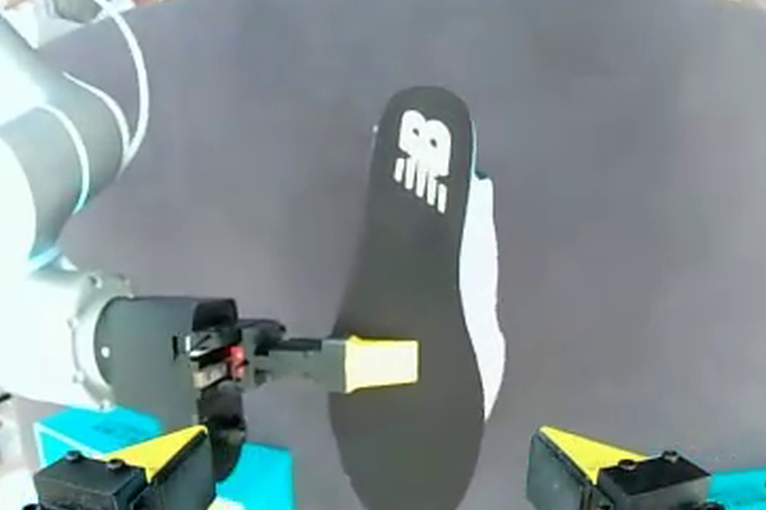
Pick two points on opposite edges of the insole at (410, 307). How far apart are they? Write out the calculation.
True size ≈ 6.6 cm
Endpoints: (341, 307), (462, 307)
Apparent size = 462 - 341 = 121 px
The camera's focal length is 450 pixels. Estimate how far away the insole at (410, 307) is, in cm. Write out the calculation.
Depth = focal length * true size / apparent size = 450 * 6.6 / 121 = 24.5 cm
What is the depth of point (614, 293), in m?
0.450
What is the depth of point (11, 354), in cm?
22.9
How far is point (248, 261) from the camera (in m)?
0.542
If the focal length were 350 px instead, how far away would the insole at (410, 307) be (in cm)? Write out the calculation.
Depth = focal length * true size / apparent size = 350 * 6.6 / 121 = 19.1 cm
